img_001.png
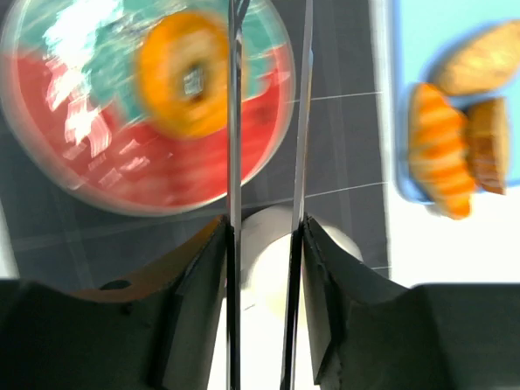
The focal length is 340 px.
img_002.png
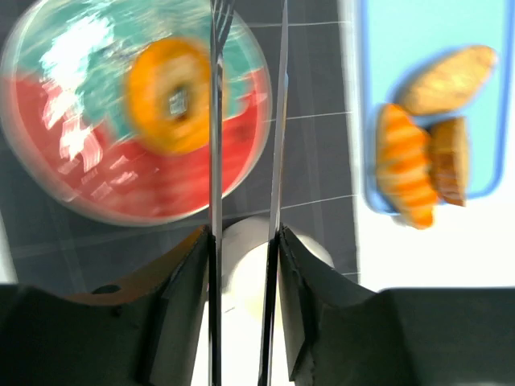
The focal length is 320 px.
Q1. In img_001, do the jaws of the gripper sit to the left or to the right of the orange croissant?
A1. left

